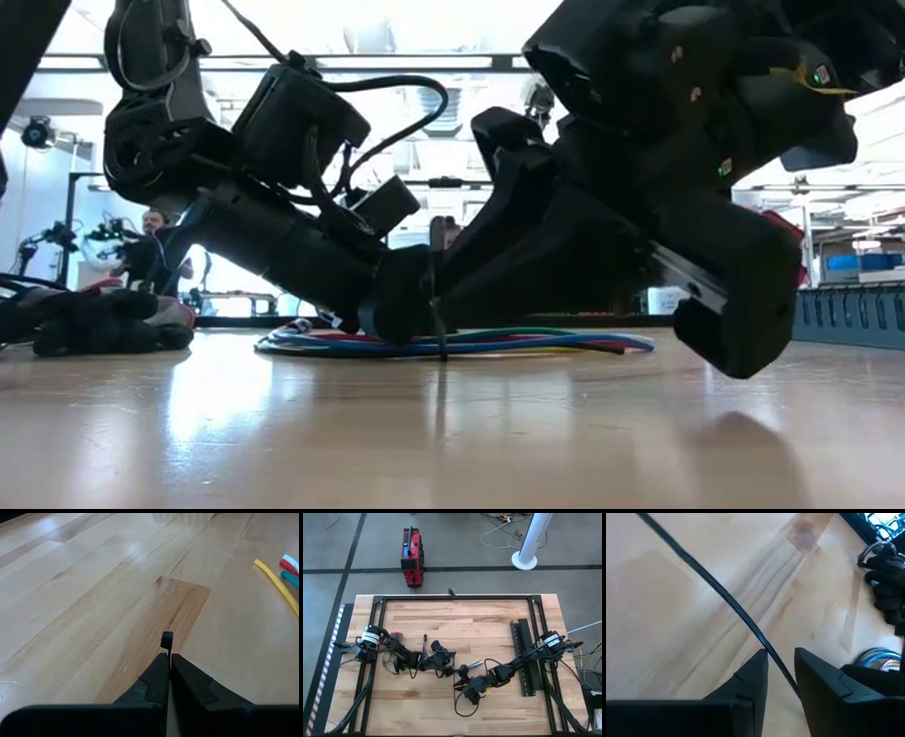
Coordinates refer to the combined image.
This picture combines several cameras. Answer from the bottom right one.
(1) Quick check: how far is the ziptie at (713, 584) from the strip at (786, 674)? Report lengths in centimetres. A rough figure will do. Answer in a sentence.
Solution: I'd say 9 centimeters.
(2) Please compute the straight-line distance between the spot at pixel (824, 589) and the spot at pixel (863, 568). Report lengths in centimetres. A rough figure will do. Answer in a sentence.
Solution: The distance is about 15 centimeters.
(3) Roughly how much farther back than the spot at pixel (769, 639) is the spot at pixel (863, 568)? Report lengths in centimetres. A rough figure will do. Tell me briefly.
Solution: By about 17 centimeters.
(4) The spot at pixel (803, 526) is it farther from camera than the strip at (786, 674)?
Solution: Yes
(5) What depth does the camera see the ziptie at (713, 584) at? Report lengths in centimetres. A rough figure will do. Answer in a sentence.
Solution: It's 15 centimeters away.
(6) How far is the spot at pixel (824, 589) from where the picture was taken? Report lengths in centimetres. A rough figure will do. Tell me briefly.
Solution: 23 centimeters from the camera.
